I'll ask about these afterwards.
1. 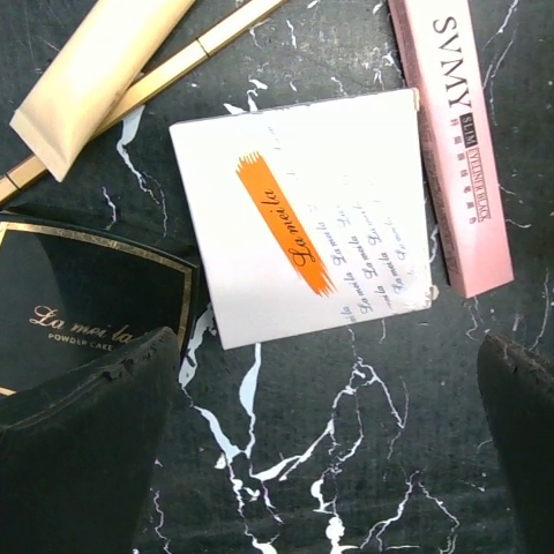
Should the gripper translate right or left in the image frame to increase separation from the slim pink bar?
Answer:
Left.
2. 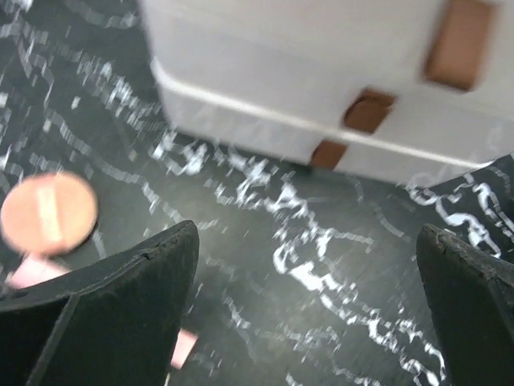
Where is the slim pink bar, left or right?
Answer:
Left.
